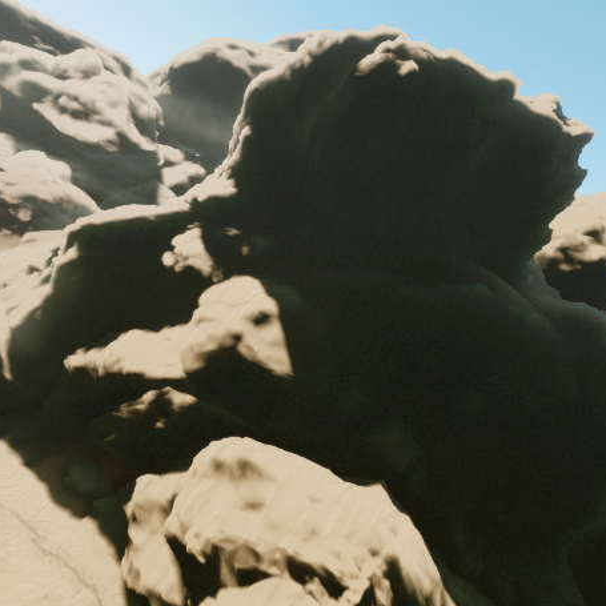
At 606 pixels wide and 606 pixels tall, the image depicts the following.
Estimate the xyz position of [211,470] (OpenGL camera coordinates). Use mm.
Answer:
(-4743, -8788, -23740)

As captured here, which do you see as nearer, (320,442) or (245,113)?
(320,442)

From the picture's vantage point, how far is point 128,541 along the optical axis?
28.9m

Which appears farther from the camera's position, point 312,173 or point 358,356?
point 312,173

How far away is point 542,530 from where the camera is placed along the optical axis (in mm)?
30771

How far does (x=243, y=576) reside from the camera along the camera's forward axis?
21.0 metres

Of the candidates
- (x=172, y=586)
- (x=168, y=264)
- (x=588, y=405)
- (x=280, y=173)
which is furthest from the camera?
(x=280, y=173)

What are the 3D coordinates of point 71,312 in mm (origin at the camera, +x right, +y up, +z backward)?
(-18916, -577, -37075)

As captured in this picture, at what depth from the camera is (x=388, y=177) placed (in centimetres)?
3716

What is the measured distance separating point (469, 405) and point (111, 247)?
3264 cm

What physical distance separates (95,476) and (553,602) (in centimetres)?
3404

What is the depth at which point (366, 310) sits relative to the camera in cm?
3698

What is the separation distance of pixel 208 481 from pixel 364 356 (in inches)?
628

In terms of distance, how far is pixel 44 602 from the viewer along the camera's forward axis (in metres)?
17.3

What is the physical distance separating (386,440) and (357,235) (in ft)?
62.2

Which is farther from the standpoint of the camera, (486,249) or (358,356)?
(486,249)

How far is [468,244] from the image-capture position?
40352 millimetres

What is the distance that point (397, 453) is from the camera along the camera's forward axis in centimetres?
3093

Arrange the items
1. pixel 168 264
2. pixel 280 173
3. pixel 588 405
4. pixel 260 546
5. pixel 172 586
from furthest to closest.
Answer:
1. pixel 280 173
2. pixel 168 264
3. pixel 588 405
4. pixel 172 586
5. pixel 260 546

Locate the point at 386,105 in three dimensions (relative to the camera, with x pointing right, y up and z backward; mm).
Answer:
(6993, 16344, -33694)

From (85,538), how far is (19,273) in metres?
29.4

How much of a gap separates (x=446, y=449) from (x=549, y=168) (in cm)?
2914

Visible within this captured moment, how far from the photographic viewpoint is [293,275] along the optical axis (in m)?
38.3
